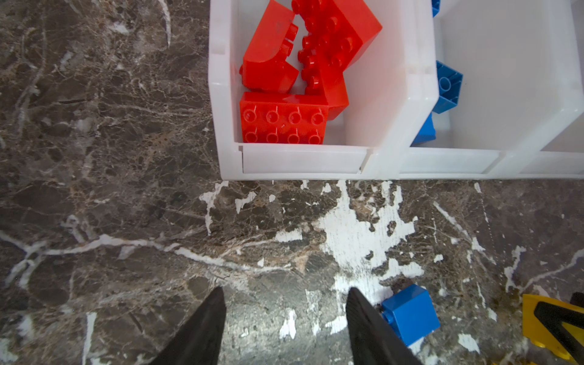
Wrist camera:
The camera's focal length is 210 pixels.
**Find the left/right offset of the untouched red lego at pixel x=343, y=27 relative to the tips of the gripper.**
4.1 cm to the right

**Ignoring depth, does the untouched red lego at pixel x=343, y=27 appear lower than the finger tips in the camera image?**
No

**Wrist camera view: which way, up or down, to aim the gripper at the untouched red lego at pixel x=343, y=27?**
Up

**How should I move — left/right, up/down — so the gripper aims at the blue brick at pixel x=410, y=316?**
11.0 cm to the right / 8.8 cm down

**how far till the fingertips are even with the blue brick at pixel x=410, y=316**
Approx. 4.7 cm

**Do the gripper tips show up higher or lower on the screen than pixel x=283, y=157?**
Lower

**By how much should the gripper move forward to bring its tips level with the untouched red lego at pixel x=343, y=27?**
Approx. 10.3 cm

